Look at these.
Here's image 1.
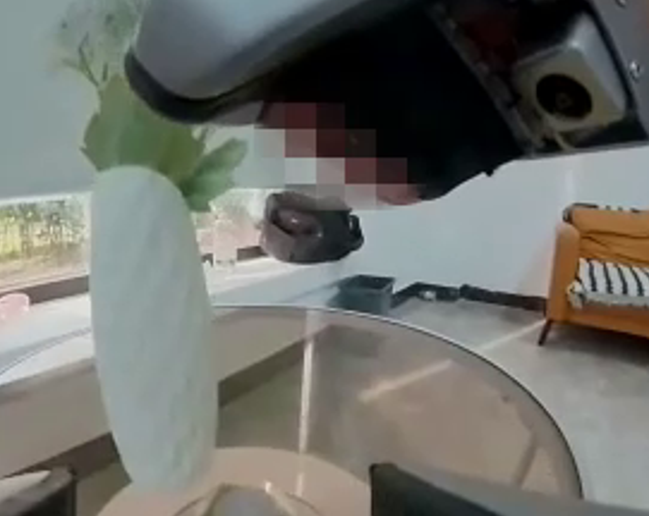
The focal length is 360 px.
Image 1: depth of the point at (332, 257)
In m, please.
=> Approx. 1.46 meters.
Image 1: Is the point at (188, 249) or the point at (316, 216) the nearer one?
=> The point at (188, 249).
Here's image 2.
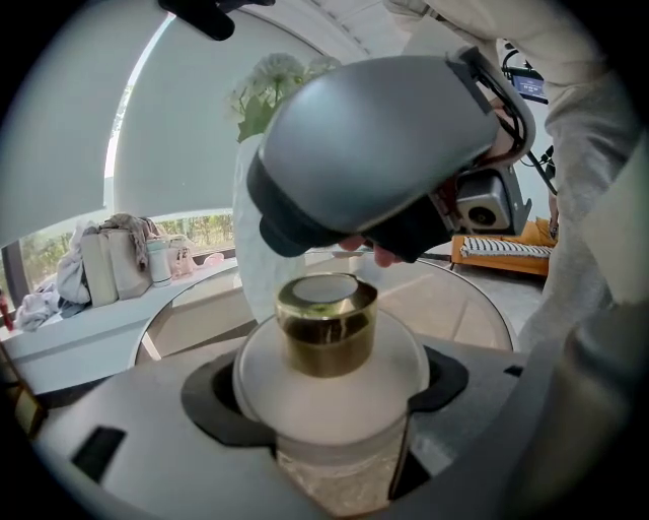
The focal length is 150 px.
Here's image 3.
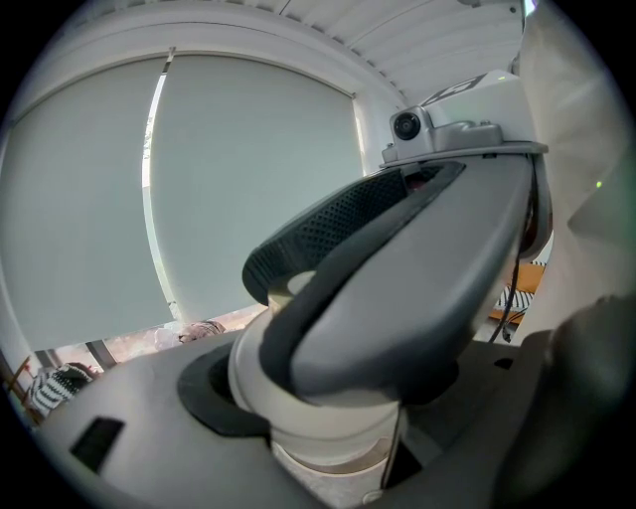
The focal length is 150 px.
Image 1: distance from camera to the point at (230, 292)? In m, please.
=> Approx. 1.04 meters.
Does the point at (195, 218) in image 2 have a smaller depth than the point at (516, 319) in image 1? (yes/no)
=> Yes.
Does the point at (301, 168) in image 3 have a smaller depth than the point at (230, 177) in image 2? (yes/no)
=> No.
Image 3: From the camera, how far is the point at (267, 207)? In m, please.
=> Approx. 0.95 meters.
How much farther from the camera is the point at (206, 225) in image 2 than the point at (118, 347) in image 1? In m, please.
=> 0.60 meters.
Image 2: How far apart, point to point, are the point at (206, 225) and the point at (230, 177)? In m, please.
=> Approx. 0.32 meters.
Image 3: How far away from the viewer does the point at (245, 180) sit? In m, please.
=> Approx. 0.84 meters.
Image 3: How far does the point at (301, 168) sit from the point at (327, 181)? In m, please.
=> Approx. 0.26 meters.
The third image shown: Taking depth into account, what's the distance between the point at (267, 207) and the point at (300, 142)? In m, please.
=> Approx. 0.59 meters.
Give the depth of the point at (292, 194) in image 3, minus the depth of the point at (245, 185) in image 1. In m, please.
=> -0.30 meters.
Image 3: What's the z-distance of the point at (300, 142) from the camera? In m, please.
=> Approx. 1.01 meters.
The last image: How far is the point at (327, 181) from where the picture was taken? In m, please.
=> Approx. 1.21 meters.
